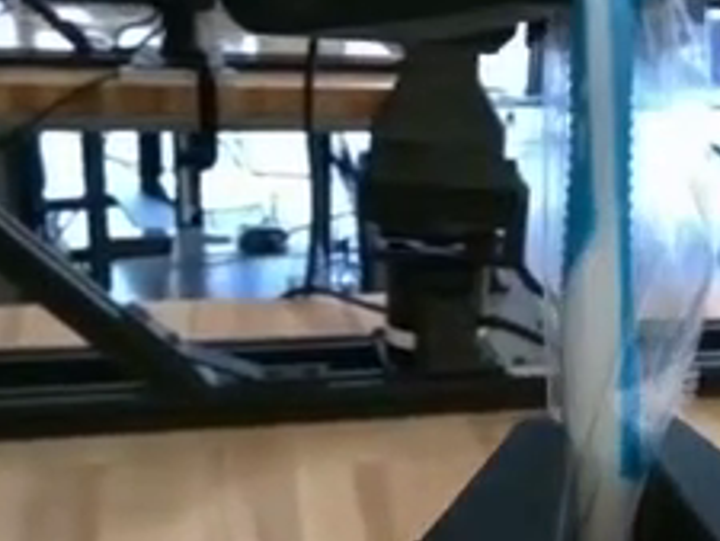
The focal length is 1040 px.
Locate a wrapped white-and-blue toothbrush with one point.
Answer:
(596,113)

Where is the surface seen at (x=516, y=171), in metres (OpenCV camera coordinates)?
(0.082, -0.051, 0.535)

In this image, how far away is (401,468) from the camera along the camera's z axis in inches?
20.22

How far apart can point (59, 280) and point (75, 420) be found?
0.073 meters

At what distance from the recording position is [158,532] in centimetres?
46.8

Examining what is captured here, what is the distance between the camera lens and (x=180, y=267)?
269.3 centimetres

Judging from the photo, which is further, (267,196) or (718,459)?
(267,196)

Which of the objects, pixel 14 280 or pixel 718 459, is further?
pixel 14 280

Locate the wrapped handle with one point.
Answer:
(590, 481)

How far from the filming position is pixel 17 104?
1468 millimetres

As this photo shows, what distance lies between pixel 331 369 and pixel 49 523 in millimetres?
169

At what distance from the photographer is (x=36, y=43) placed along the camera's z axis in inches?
65.30

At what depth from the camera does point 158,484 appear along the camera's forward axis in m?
0.505

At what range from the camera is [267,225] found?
2794 mm

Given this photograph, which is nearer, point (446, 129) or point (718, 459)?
point (718, 459)

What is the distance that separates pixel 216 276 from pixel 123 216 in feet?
1.651

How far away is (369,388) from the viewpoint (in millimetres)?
561

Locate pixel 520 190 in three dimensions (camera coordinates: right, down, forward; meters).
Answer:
(0.085, -0.042, 0.539)

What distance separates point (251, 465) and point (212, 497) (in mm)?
32
